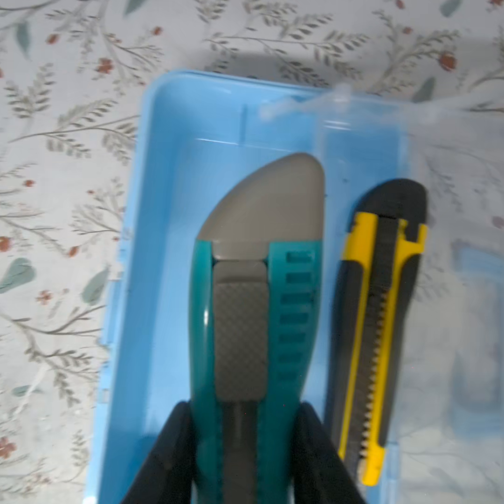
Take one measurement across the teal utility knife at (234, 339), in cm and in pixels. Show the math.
Real span ≈ 3.1 cm
Edge pixels: (190, 337), (313, 344)
Span in the image = √((313 − 190)² + (344 − 337)²) = 123 px
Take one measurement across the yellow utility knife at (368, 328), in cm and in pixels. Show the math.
Real span ≈ 3.4 cm
Edge pixels: (333, 322), (402, 335)
Span in the image = √((402 − 333)² + (335 − 322)²) = 70 px
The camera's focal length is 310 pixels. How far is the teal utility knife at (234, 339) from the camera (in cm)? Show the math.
Depth = focal length × real span / span in the image = 310 × 3.1 / 123 = 7.8 cm
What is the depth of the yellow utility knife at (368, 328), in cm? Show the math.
Depth = focal length × real span / span in the image = 310 × 3.4 / 70 = 15.1 cm
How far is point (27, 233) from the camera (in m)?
0.24
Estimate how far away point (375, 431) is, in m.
0.15
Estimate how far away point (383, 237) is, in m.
0.16
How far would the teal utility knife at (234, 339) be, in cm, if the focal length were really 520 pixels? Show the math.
Depth = focal length × real span / span in the image = 520 × 3.1 / 123 = 13.1 cm
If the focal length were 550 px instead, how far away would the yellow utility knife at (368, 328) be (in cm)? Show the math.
Depth = focal length × real span / span in the image = 550 × 3.4 / 70 = 26.7 cm
